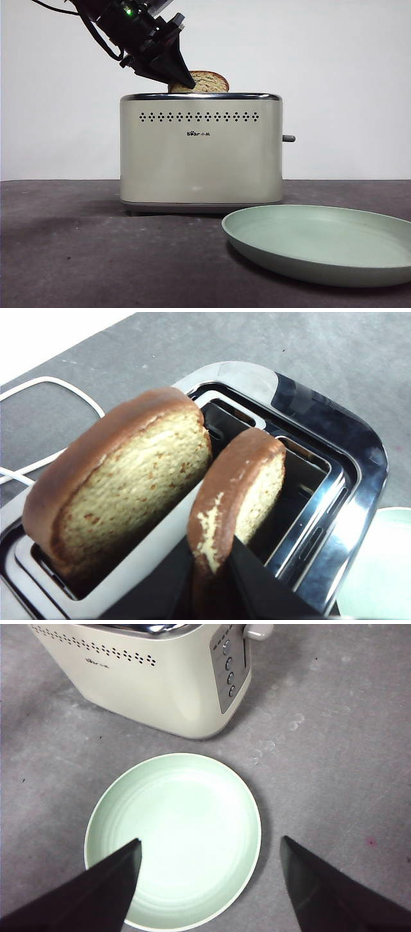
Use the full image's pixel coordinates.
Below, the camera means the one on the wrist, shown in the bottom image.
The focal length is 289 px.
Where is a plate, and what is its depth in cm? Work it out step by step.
Location: (173, 839)
Edges: (126, 771), (225, 909)
Span in pixels = √((225 − 126)² + (909 − 771)²) = 170 px
True span ≈ 19.8 cm
Distance from the camera = focal length × true span / span in pixels = 289 × 19.8 / 170 = 33.7 cm
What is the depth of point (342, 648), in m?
0.440
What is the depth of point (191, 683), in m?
0.295
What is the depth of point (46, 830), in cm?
37.5
